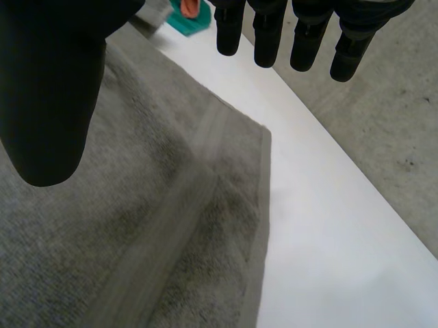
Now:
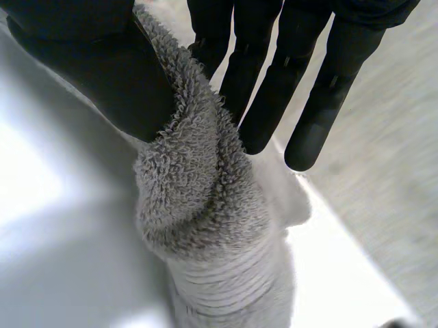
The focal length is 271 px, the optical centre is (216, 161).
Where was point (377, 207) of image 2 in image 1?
out of view
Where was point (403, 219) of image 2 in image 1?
out of view
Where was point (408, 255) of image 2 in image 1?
out of view
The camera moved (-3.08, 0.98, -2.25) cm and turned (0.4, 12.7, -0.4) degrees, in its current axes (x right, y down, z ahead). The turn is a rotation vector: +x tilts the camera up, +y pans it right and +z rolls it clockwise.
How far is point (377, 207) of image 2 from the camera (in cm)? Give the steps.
Match in image 1: out of view, so can't triangulate
Depth by eye ≈ 54.7 cm
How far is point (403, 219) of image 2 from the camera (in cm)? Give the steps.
Match in image 1: out of view, so can't triangulate
Depth by eye ≈ 52.7 cm
